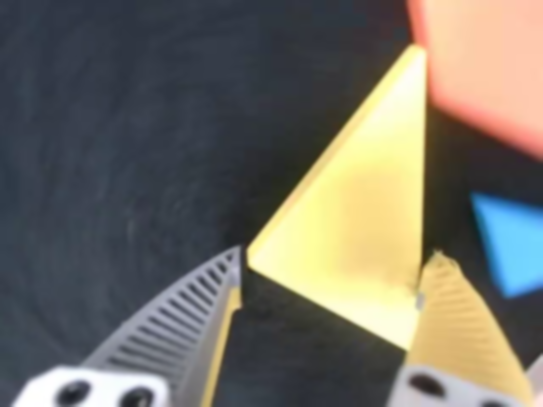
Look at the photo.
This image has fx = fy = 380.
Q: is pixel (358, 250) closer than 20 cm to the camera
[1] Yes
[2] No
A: [1]
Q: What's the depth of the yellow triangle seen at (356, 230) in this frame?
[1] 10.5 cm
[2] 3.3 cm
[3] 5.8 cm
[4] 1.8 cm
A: [1]
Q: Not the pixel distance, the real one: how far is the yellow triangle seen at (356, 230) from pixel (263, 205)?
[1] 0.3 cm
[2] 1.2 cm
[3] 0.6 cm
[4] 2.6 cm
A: [4]
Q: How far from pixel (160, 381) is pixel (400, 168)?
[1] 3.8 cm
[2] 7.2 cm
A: [2]
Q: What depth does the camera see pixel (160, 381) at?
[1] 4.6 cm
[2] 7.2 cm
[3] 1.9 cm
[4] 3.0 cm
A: [2]
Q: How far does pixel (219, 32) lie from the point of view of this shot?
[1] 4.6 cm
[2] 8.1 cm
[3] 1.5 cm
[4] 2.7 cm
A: [2]
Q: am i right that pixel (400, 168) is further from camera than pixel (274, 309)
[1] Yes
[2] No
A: [2]
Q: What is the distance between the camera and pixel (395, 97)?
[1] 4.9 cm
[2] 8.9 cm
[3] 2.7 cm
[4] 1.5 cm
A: [2]
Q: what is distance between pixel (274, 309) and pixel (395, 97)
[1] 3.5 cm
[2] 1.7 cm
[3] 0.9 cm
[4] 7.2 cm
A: [4]
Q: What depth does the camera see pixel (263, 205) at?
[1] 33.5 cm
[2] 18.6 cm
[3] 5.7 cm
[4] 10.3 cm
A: [4]
